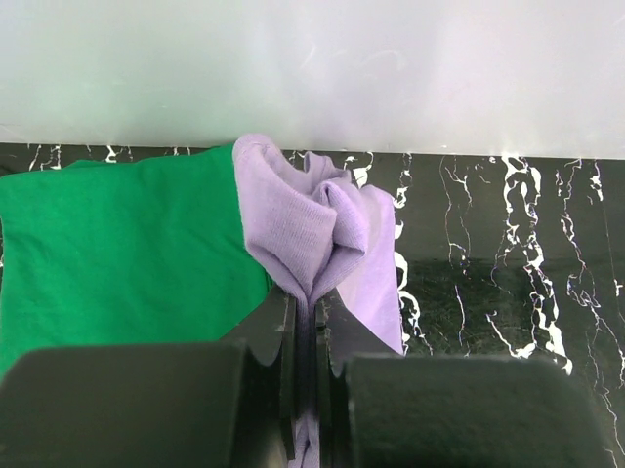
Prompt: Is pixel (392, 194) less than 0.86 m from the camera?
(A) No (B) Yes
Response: (B) Yes

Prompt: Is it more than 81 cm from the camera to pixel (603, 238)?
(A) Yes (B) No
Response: (B) No

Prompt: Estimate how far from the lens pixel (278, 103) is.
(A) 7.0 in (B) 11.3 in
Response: (B) 11.3 in

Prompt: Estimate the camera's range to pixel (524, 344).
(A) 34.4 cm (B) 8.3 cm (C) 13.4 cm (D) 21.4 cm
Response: (A) 34.4 cm

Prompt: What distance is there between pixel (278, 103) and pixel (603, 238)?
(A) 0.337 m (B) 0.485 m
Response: (A) 0.337 m

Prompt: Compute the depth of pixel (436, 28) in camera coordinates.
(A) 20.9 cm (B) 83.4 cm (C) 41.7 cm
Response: (A) 20.9 cm

